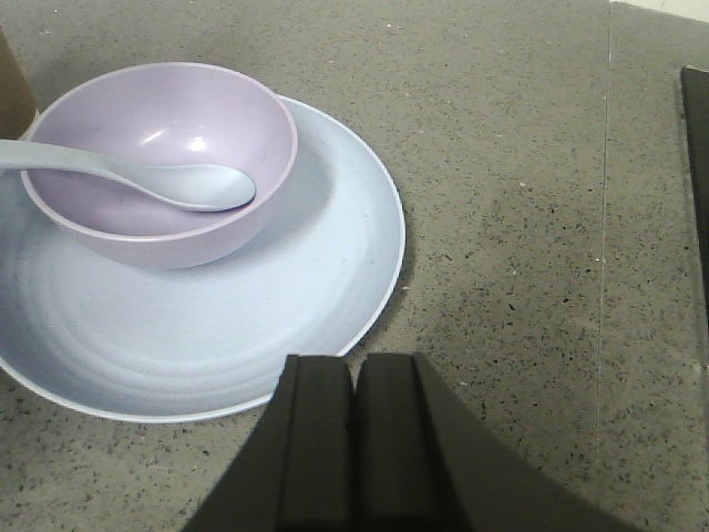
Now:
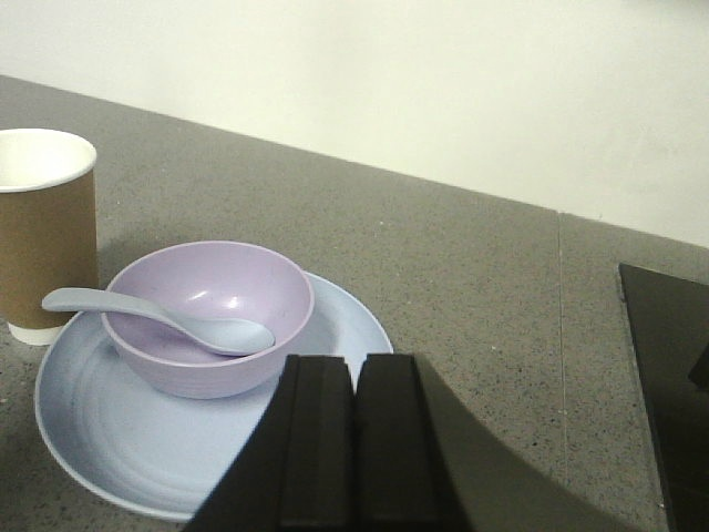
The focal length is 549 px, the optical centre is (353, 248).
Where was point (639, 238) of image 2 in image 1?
[707, 33]
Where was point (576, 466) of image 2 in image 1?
[613, 324]
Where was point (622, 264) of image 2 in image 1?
[684, 68]
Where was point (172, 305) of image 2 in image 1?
[125, 149]
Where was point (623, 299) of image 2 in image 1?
[682, 114]
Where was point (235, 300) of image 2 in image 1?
[202, 141]
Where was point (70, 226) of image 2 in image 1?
out of view
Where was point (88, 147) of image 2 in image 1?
out of view
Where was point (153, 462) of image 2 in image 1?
[118, 344]
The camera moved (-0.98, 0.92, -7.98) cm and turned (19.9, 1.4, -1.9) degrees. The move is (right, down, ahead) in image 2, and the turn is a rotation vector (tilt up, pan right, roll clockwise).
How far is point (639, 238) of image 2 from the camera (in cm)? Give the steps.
In image 1: (707, 33)
Lens distortion: small
With the camera's turn undone = (707, 33) rotated by (-19.9, -1.4, 1.9) degrees = (670, 246)
Parallax in x = 670 − 639 = 31 px
Pixels from centre = 670 − 353 = 317 px
Depth = (focal length × move right − pixels from centre × move ahead) / parallax = (549 × (-0.98) − 317 × (-7.98)) / 31 = (-538.02 − (-2529.66)) / 31 = 1991.64 / 31 = 64.2 cm
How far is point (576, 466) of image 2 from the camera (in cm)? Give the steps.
In image 1: (613, 324)
Lens distortion: small
With the camera's turn undone = (613, 324) rotated by (-19.9, -1.4, 1.9) degrees = (621, 545)
Parallax in y = 545 − 466 = 79 px
Pixels from centre = 545 − 248 = 297 px
Depth = (focal length × move down − pixels from centre × move ahead) / parallax = (549 × 0.92 − 297 × (-7.98)) / 79 = (505.08 − (-2370.06)) / 79 = 2875.14 / 79 = 36.4 cm
